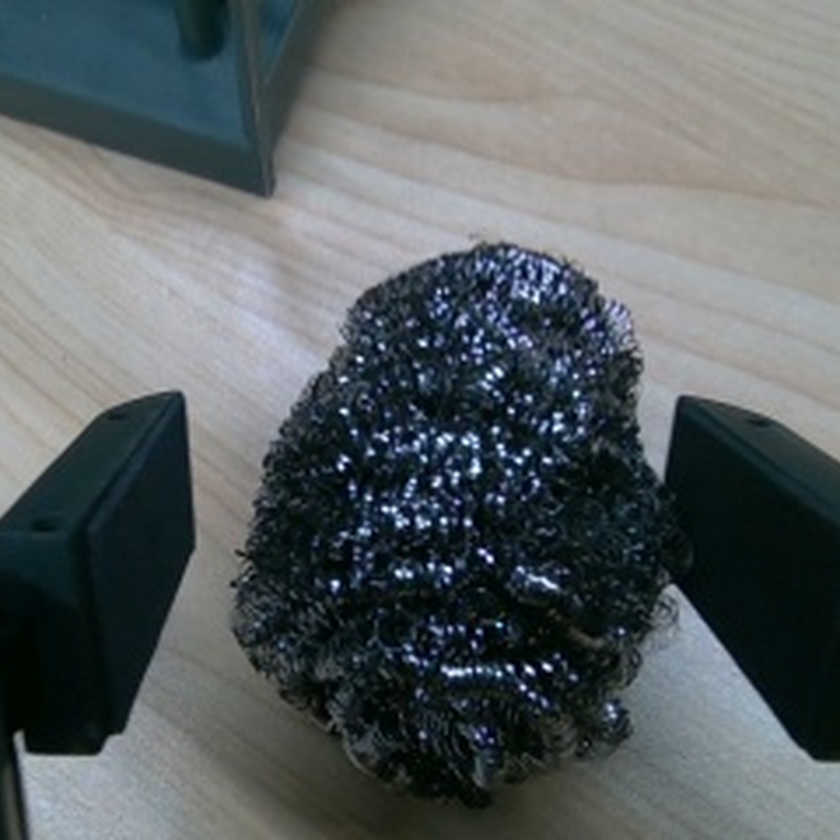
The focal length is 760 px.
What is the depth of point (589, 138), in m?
0.160
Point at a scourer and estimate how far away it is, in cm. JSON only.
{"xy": [463, 551], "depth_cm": 7.4}
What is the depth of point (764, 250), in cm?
14.9
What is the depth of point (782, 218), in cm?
15.2
